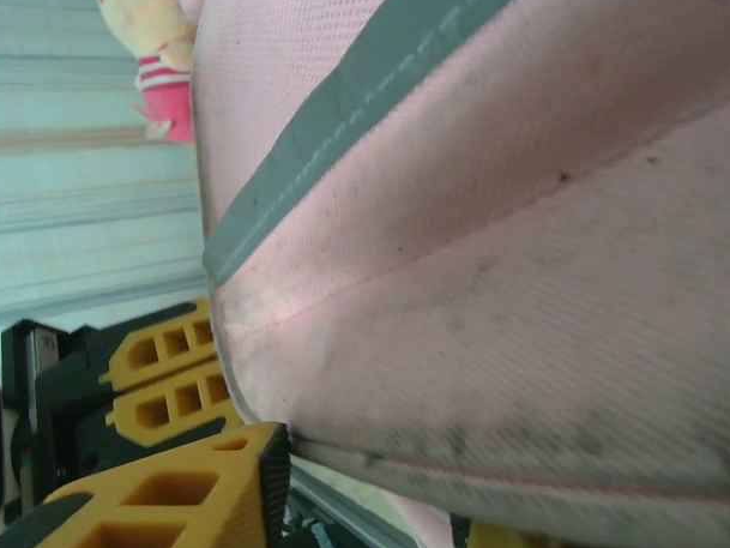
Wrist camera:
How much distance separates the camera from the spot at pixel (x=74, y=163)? 25.5 inches.
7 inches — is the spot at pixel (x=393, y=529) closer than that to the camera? No.
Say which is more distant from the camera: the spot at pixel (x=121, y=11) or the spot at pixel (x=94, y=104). The spot at pixel (x=94, y=104).
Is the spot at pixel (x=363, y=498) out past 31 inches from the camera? No.
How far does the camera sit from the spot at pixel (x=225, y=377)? 5.9 inches.
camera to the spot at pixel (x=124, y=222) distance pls 26.3 inches.
